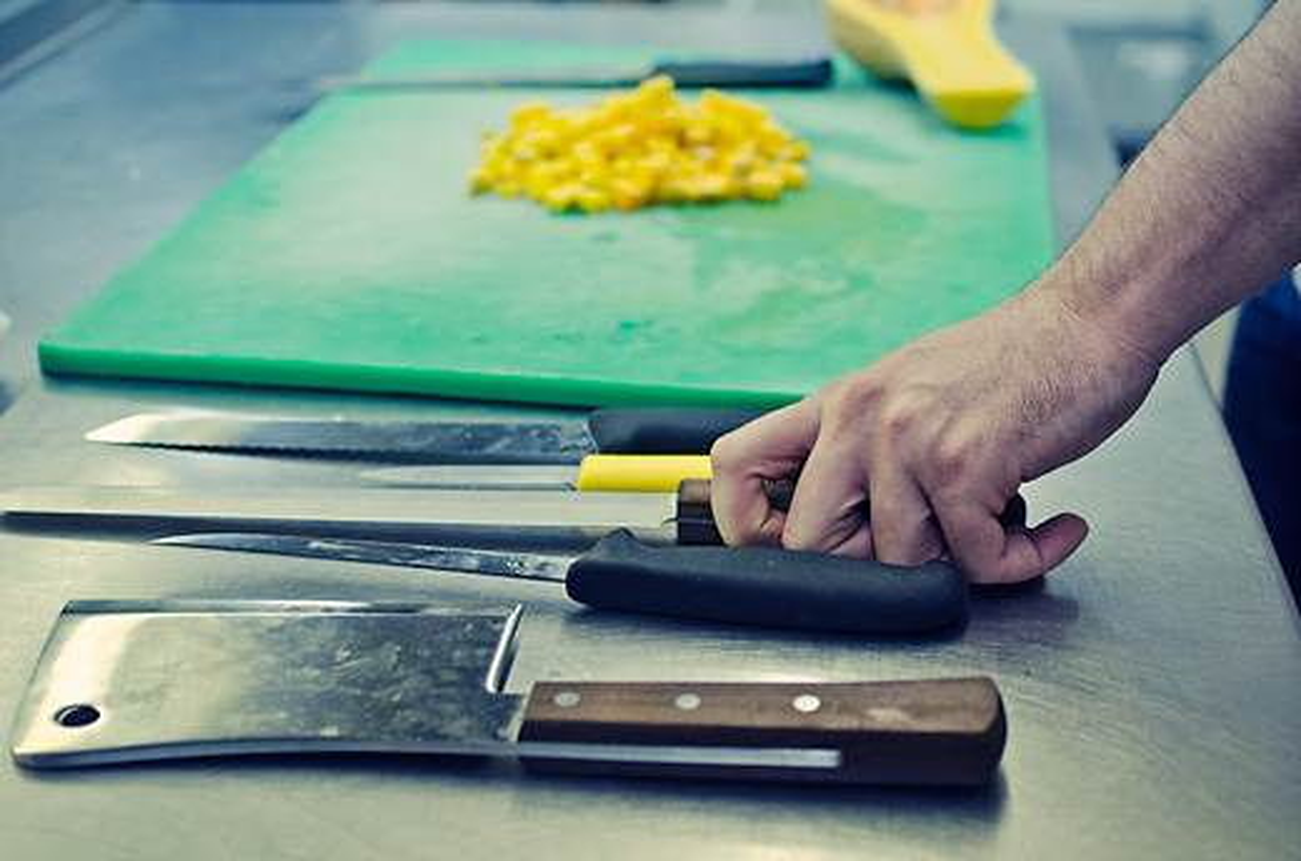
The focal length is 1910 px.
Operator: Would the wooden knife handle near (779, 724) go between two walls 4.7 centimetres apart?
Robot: yes
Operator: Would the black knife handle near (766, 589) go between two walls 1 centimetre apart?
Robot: no
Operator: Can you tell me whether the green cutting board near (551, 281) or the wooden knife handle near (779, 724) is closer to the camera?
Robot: the wooden knife handle
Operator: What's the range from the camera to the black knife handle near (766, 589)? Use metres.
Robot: Around 0.618 metres.
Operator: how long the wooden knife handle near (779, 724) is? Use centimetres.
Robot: Roughly 14.1 centimetres.
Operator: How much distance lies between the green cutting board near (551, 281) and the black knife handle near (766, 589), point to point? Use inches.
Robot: Roughly 12.3 inches in a straight line.
